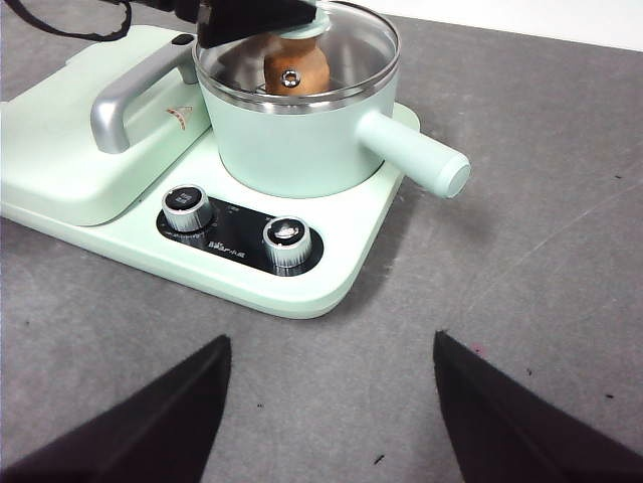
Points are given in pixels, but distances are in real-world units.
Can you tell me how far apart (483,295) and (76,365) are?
1.037 feet

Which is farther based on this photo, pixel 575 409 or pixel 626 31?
pixel 626 31

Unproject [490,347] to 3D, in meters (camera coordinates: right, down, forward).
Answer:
(0.120, 0.080, 0.338)

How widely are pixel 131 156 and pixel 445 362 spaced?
321 millimetres

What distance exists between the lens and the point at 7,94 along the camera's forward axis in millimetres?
585

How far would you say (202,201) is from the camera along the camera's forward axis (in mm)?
337

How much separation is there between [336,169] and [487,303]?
0.161 meters

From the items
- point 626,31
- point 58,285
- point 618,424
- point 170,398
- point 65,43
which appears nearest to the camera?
point 170,398

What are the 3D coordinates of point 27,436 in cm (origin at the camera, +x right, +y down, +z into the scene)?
(-20.1, 13.1, 30.1)

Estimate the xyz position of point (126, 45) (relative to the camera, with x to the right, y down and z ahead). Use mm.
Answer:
(-214, -204, 478)

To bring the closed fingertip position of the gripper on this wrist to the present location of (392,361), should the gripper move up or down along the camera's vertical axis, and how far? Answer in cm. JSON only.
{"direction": "down", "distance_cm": 6.0}

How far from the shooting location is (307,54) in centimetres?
35.2

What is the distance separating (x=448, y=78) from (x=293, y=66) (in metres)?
0.313

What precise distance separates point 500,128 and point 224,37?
33.1 centimetres

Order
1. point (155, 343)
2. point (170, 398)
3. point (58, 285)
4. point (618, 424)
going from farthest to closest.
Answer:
point (58, 285) → point (155, 343) → point (618, 424) → point (170, 398)

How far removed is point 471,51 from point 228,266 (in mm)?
499

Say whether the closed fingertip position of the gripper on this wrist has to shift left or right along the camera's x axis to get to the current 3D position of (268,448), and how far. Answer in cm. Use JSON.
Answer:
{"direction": "left", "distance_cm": 4.0}

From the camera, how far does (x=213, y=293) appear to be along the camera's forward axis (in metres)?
0.334

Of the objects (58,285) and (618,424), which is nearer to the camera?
(618,424)

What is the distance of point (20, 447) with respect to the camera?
29.6cm

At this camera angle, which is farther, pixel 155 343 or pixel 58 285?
pixel 58 285

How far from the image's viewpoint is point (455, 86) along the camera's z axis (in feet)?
1.895

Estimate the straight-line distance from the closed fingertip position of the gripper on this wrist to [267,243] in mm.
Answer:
196

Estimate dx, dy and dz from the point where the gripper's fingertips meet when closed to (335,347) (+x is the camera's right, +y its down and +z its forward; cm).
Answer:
(0.3, 5.1, 21.7)

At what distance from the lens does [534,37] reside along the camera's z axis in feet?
2.156

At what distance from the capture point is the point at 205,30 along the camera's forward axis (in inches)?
12.59

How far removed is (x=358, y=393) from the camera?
31.7 centimetres
